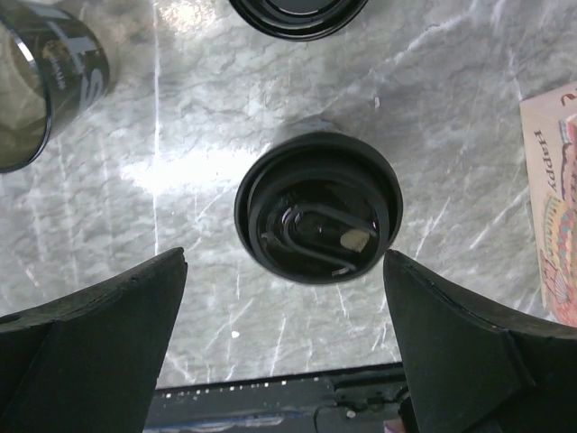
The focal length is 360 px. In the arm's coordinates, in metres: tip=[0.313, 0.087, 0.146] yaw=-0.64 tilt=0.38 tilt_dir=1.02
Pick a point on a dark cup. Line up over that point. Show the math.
Dark cup: at (55, 74)
Going straight down, the gripper lands at: (287, 222)
Gap right in the image ≈ -0.112 m
Gap up in the image ≈ 0.067 m
Image right, in the arm's axes = (cos(yaw), sin(yaw)) = (cos(-0.64), sin(-0.64)) = (0.802, -0.597)
Image up, in the arm's axes = (-sin(yaw), cos(yaw)) = (0.597, 0.802)
Move = gap right × image right + gap up × image up = -0.112 × (0.802, -0.597) + 0.067 × (0.597, 0.802) = (-0.050, 0.121) m
New position = tip + move = (0.313, 0.087) + (-0.050, 0.121) = (0.263, 0.208) m
Distance to move = √((-0.050)² + 0.121²) = 0.131 m
Already lined up (within 0.02 m)? 0.131 ≥ 0.02, so no
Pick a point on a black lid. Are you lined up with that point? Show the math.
Black lid: at (319, 203)
Going straight down, the gripper lands at: (287, 222)
Gap right in the image ≈ 0.016 m
Gap up in the image ≈ 0.011 m
Image right, in the arm's axes = (cos(yaw), sin(yaw)) = (cos(-0.64), sin(-0.64)) = (0.802, -0.597)
Image up, in the arm's axes = (-sin(yaw), cos(yaw)) = (0.597, 0.802)
Move = gap right × image right + gap up × image up = 0.016 × (0.802, -0.597) + 0.011 × (0.597, 0.802) = (0.019, -0.001) m
New position = tip + move = (0.313, 0.087) + (0.019, -0.001) = (0.332, 0.086) m
Distance to move = √(0.019² + (-0.001)²) = 0.019 m
Lined up (within 0.02 m)? 0.019 < 0.02, so yes
